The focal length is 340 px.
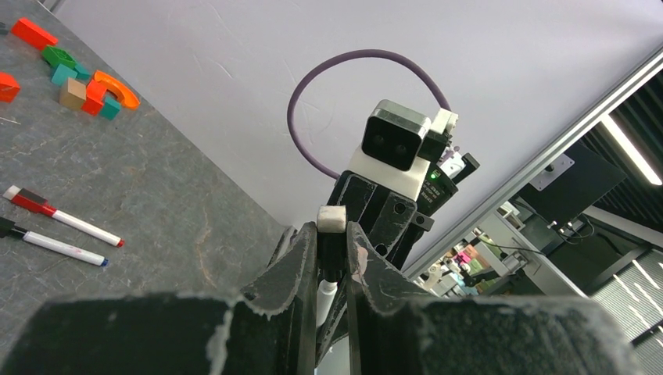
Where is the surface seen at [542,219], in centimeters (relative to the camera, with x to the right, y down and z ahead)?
(55.4, 8.4, 90.4)

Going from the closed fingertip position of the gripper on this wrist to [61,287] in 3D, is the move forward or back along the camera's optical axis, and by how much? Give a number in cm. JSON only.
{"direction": "forward", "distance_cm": 15.3}

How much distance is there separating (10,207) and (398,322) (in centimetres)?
42.5

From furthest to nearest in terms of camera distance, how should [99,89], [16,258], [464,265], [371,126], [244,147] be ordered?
[464,265], [244,147], [99,89], [16,258], [371,126]

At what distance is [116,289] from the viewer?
1.124 ft

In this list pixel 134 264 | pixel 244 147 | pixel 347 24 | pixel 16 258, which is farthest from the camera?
pixel 244 147

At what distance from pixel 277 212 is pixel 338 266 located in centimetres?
68.6

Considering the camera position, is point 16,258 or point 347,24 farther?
point 347,24

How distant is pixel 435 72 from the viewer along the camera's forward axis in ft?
2.45

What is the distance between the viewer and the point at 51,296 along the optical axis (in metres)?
0.29

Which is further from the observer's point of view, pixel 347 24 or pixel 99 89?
pixel 347 24

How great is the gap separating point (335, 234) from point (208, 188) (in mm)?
573

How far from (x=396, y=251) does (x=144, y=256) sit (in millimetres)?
319

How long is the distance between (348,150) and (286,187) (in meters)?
0.17

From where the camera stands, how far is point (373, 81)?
2.460 feet

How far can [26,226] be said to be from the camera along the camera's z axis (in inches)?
12.55

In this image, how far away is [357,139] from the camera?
77.8 cm

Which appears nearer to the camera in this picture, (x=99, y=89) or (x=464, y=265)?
(x=99, y=89)

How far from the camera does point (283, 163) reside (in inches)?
31.18

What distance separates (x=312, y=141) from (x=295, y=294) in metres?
0.72

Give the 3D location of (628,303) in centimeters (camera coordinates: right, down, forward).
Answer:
(330.8, 130.0, 378.9)

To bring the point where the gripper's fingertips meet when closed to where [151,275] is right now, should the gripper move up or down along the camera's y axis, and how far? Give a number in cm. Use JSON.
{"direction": "down", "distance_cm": 8.2}

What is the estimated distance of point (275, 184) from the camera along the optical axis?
0.80 meters

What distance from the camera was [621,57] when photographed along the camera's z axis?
73.2cm

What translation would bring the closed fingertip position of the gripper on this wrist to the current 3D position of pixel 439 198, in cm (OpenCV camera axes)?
(9.8, -0.9, 16.7)

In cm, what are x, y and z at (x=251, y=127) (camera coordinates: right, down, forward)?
(-19.6, -14.0, 77.6)

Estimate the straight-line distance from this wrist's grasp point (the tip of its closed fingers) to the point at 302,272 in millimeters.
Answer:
58
